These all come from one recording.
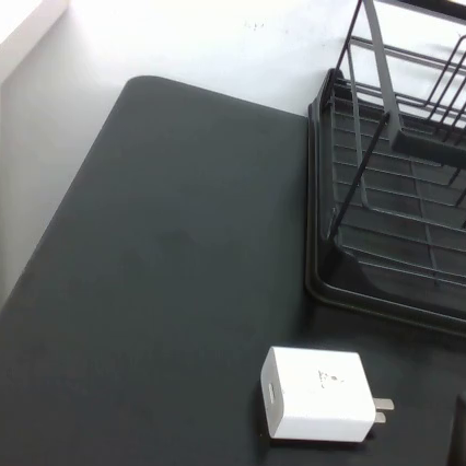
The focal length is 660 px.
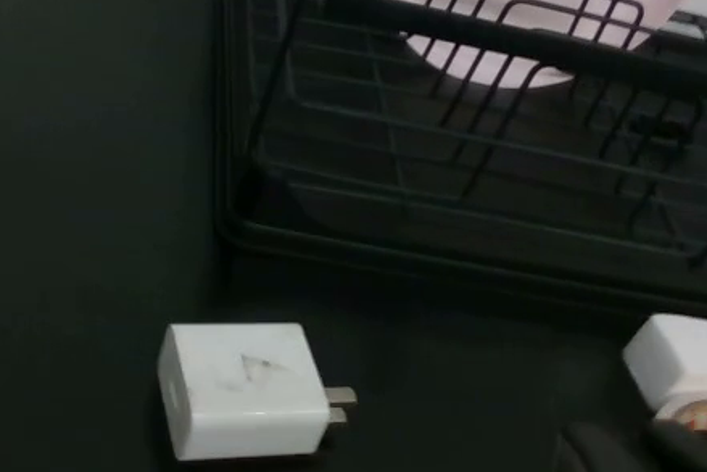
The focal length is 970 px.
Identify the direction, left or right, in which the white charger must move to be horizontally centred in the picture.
right
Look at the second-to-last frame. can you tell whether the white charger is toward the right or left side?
right
